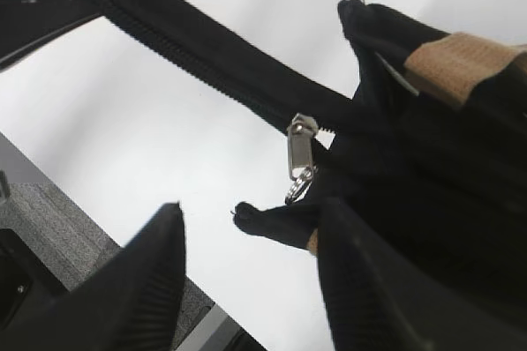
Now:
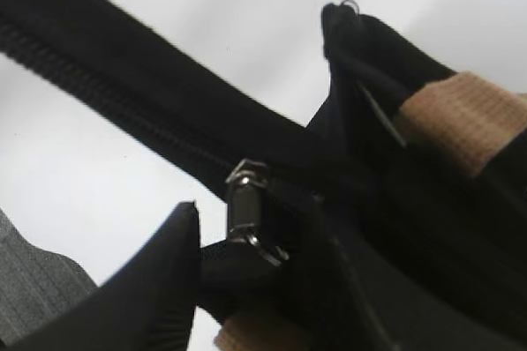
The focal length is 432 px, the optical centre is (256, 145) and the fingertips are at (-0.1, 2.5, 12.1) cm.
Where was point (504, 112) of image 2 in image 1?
[489, 56]
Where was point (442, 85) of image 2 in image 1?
[436, 43]
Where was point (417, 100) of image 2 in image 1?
[415, 56]
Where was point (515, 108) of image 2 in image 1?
[498, 52]
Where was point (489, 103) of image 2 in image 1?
[477, 52]
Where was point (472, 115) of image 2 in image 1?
[461, 61]
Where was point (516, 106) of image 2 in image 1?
[499, 50]
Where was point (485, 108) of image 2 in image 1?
[473, 55]
